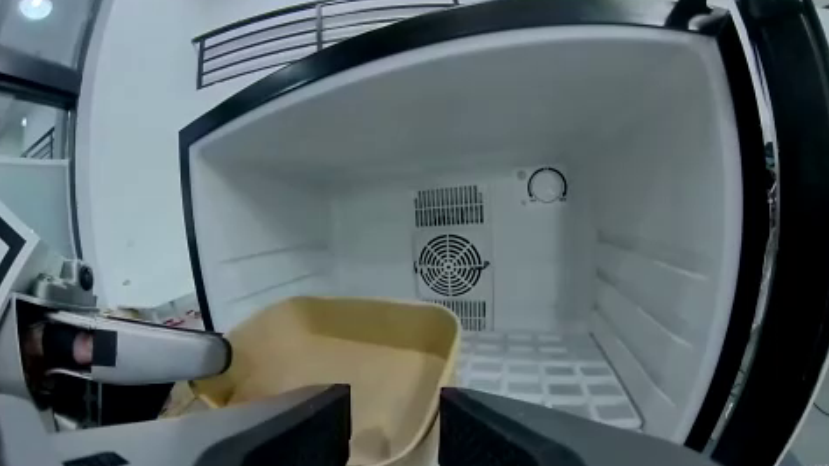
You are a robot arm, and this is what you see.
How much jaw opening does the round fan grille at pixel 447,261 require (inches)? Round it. Around 3 inches, I'd say.
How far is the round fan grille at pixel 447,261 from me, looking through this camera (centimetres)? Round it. The round fan grille at pixel 447,261 sits about 33 centimetres away.
